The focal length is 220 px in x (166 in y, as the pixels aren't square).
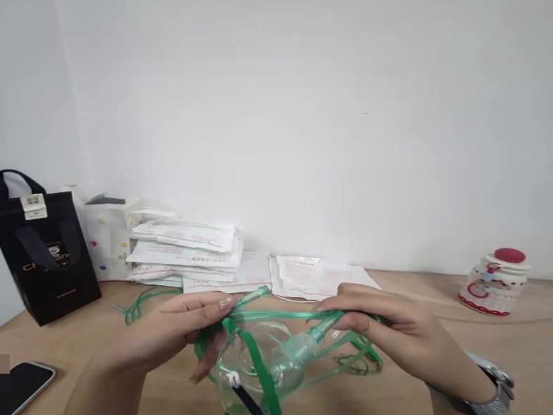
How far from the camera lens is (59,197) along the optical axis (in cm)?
33.1

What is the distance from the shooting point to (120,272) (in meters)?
0.493

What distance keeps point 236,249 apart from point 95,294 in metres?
0.336

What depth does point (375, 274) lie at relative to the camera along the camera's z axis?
71.2cm

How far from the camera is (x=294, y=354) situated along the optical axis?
0.169 metres

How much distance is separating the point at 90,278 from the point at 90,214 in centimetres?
17.9

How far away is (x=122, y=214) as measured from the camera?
1.485ft

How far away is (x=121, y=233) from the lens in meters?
0.465

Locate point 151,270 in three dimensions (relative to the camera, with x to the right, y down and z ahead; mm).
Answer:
(-287, 193, 475)

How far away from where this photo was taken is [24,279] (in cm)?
32.3

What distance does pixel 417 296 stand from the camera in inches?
24.92

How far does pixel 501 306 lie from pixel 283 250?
0.461 m

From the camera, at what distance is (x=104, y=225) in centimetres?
45.0

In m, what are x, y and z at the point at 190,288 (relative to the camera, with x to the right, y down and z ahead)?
(-0.191, 0.234, 0.475)

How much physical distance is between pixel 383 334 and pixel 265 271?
0.429 m

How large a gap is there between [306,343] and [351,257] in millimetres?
611

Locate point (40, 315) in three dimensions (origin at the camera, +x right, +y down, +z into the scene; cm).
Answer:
(-43.5, 26.7, 34.7)

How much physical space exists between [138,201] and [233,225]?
0.269 meters
